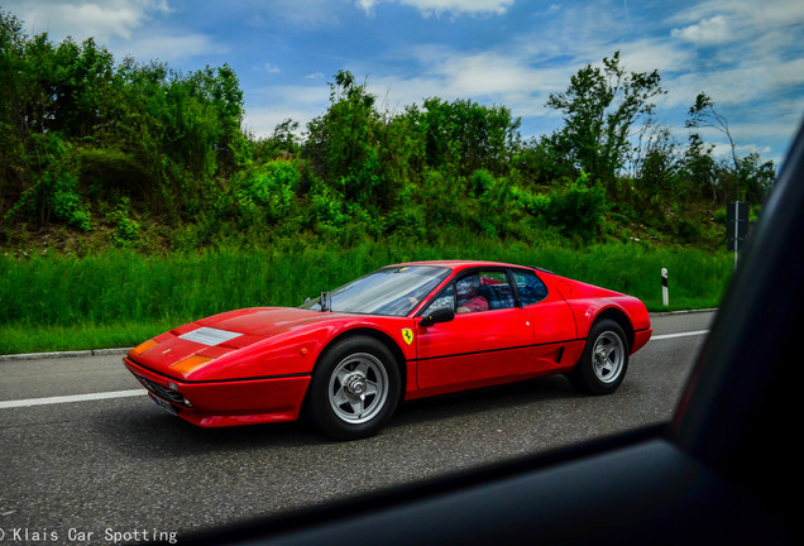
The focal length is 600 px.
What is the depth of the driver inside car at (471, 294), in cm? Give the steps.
Edges: (472, 275), (472, 312)
Real span ≈ 31.0 cm
Span in pixels = 312 - 275 = 37 px
Distance = focal length · real span / span in pixels = 600 · 31.0 / 37 = 502.7 cm
